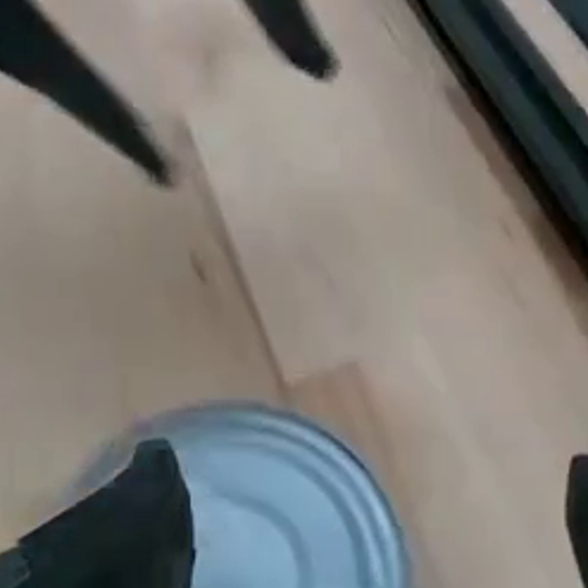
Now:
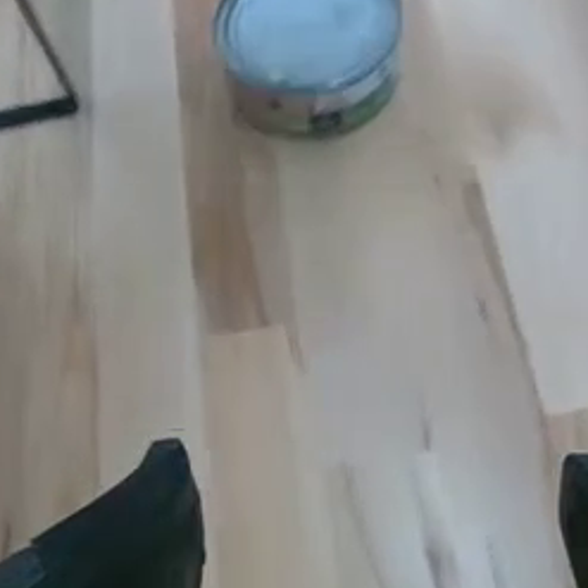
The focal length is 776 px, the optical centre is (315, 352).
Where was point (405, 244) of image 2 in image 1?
[104, 217]
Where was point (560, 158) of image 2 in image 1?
[281, 83]
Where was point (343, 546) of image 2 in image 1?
out of view
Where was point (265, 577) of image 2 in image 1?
out of view
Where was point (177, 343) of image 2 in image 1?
out of view
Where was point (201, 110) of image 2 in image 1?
out of view
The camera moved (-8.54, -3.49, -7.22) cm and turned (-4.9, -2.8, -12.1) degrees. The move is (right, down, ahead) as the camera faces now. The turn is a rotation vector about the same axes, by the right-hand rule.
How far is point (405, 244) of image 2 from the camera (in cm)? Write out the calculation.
Match in image 1: (104, 217)
Lens distortion: small
Corrected for the turn = (104, 217) rotated by (4.9, 2.8, 12.1) degrees = (180, 112)
Shift in x = 180 - 405 = -225 px
Pixels from centre = 180 - 315 = -135 px
Depth = (focal length * move right - pixels from centre * move ahead) / shift = (776 * (-8.54) - (-135) * (-7.22)) / (-225) = (-6627.04 - 974.7) / (-225) = -7601.74 / (-225) = 33.8 cm
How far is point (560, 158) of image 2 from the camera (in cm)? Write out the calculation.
Match in image 1: (281, 83)
Lens distortion: small
Corrected for the turn = (281, 83) rotated by (4.9, 2.8, 12.1) degrees = (384, 9)
Shift in x = 384 - 560 = -176 px
Pixels from centre = 384 - 315 = 69 px
Depth = (focal length * move right - pixels from centre * move ahead) / shift = (776 * (-8.54) - 69 * (-7.22)) / (-176) = (-6627.04 - (-498.18)) / (-176) = -6128.86 / (-176) = 34.8 cm
